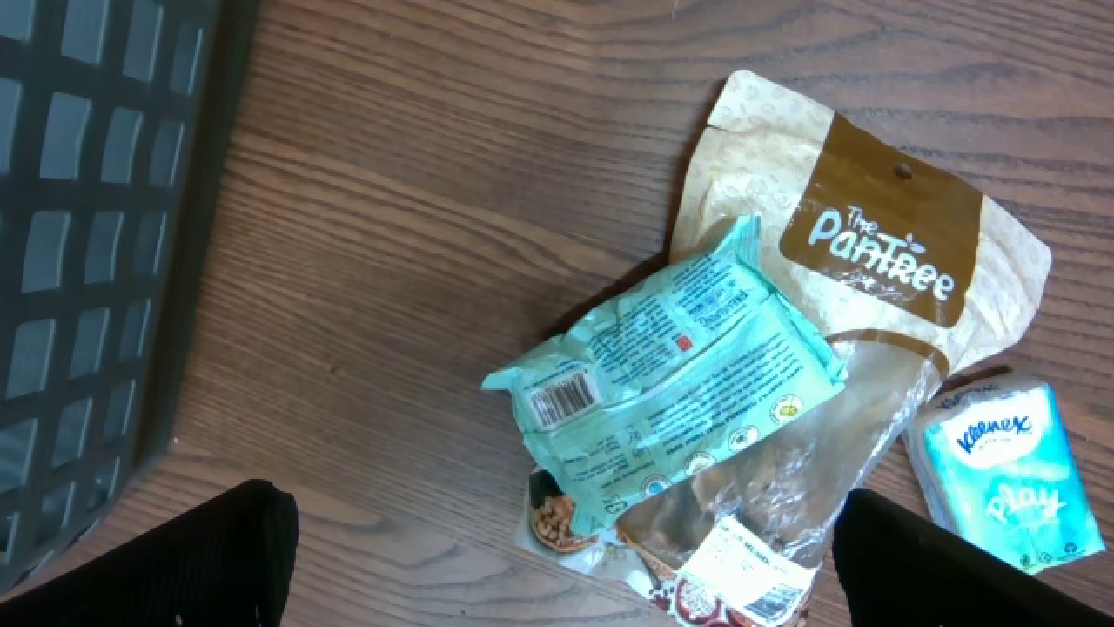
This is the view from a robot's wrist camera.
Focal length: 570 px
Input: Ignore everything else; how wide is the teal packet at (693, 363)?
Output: About 7.3 centimetres across.
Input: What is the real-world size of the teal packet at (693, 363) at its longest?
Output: Roughly 11.5 centimetres.
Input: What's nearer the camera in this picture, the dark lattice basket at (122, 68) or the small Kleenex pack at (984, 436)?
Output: The dark lattice basket is closest.
